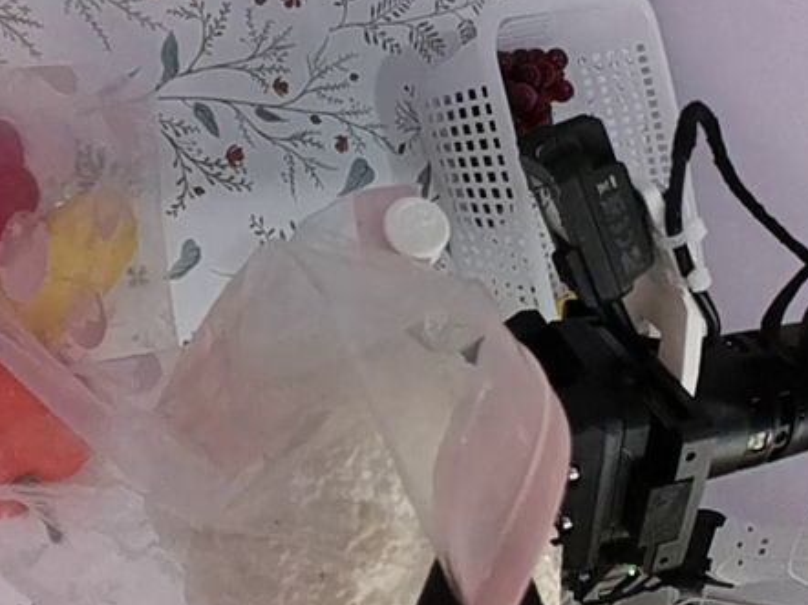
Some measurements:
Which way, and how far, should the hand shift sideways to be centered on the basket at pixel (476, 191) in mm? Roughly is fine. Tell me briefly. Answer: I'd say 2 millimetres left.
What is the remaining forward travel for the fingers to reach the basket in mm? Roughly is fine. Tell me briefly. Answer: 312 millimetres along the approach axis.
